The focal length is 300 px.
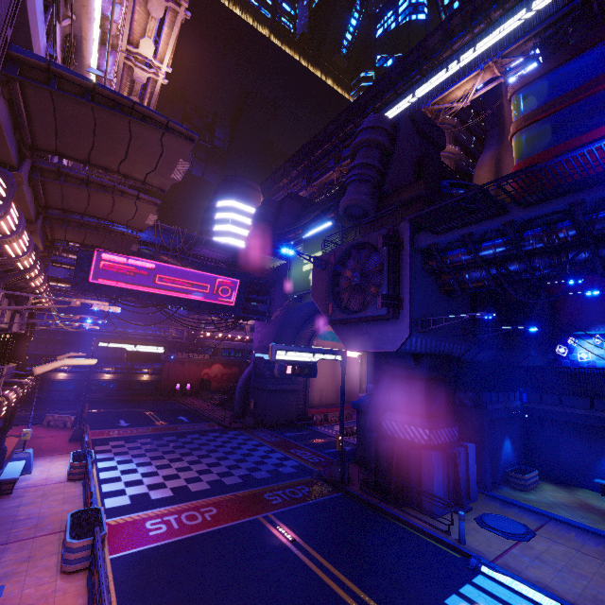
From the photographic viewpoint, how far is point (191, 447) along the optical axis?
72.4 feet

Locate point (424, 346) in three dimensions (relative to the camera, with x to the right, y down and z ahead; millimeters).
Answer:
(5991, 2151, 14805)

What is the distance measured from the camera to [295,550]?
10.8 metres

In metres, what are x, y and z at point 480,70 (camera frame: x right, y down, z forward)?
(19.68, -25.63, 33.41)

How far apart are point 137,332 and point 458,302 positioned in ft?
141

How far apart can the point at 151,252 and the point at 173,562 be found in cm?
2197

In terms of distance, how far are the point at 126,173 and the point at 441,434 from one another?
59.2 ft

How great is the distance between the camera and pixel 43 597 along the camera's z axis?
7.88 meters

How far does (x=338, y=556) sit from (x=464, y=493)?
8.26 meters

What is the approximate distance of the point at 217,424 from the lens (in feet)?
98.2

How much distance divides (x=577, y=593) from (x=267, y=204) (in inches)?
1427

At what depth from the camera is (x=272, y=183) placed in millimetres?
70312

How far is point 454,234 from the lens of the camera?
13.0m

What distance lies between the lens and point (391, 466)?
607 inches

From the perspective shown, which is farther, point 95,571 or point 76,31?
point 76,31

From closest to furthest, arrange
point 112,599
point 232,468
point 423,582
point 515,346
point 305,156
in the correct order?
point 112,599, point 423,582, point 232,468, point 515,346, point 305,156

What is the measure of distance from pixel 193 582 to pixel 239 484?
7.31 m

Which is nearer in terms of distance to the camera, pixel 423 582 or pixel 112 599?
pixel 112 599

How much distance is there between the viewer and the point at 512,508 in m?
14.9

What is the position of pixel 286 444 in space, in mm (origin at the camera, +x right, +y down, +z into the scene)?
(-1257, 11464, 24375)

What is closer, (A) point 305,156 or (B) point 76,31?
(B) point 76,31

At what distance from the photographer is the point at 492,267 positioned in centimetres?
1345

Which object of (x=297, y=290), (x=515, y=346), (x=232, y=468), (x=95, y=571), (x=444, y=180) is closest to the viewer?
(x=95, y=571)
